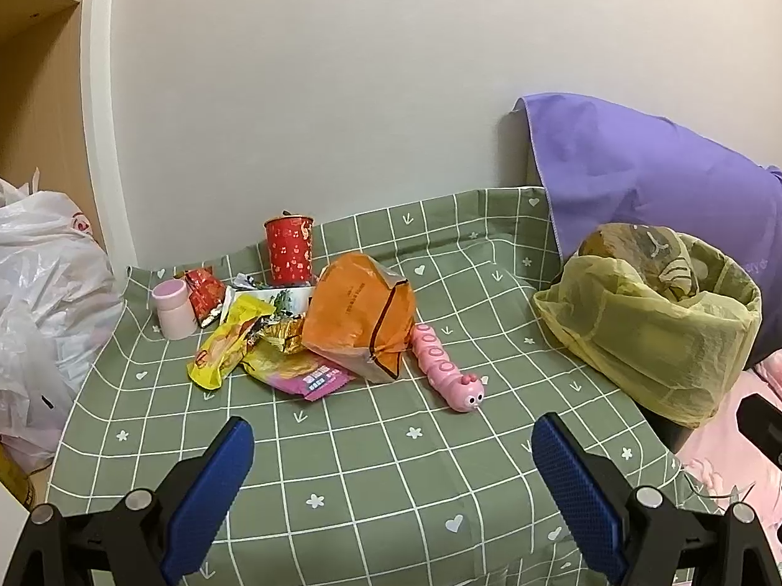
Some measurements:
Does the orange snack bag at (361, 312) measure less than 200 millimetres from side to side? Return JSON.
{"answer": true}
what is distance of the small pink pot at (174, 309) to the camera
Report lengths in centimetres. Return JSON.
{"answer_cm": 42.9}
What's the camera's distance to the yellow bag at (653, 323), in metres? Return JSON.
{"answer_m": 0.315}
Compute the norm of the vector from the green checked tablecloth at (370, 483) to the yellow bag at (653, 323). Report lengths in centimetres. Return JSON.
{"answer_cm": 30.9}
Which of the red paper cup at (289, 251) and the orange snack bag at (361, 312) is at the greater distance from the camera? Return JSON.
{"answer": "red paper cup"}
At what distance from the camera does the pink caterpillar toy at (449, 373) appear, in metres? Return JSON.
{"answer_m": 0.371}
